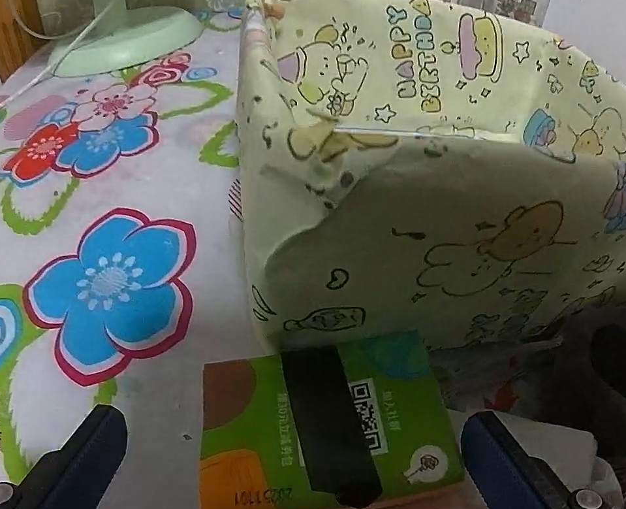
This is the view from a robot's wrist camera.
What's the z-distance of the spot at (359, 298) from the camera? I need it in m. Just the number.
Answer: 0.105
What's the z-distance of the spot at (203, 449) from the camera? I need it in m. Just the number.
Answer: 0.099
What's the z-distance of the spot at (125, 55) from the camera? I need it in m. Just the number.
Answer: 0.316
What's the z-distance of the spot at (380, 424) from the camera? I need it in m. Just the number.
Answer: 0.102
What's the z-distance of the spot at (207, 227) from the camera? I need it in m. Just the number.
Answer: 0.189
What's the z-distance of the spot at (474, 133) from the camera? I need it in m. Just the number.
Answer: 0.240
